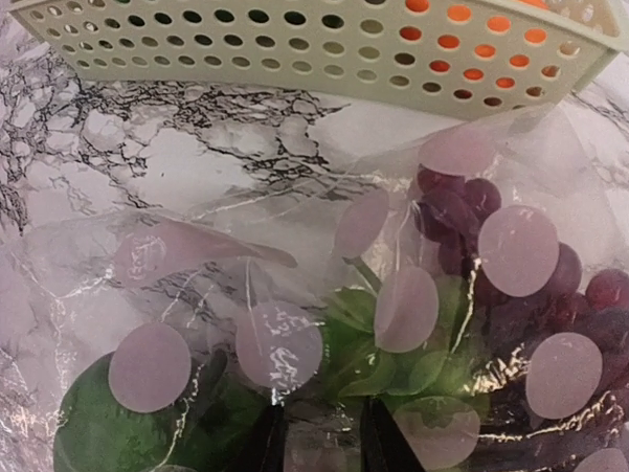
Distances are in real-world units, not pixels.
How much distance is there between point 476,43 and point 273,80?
9.8 centimetres

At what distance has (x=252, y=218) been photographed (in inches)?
6.31

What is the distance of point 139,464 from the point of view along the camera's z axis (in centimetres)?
7.5

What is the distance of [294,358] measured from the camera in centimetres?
9.2

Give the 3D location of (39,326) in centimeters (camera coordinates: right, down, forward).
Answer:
(-15.0, 4.9, 15.2)

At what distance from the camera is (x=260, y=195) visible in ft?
0.53

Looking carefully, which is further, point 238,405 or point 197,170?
point 197,170

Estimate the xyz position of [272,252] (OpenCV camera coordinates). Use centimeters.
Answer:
(-1.8, 0.7, 15.4)

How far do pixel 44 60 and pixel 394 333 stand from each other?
0.31 m

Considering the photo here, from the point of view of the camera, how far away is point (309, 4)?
0.371 feet

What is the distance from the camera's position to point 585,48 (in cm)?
9.1

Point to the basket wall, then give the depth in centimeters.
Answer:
[301,40], 13.5 centimeters

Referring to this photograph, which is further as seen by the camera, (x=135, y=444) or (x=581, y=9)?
(x=581, y=9)

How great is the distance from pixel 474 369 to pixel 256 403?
58 millimetres

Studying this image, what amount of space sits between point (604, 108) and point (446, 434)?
218mm

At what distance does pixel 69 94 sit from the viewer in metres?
0.19

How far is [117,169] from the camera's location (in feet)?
0.57
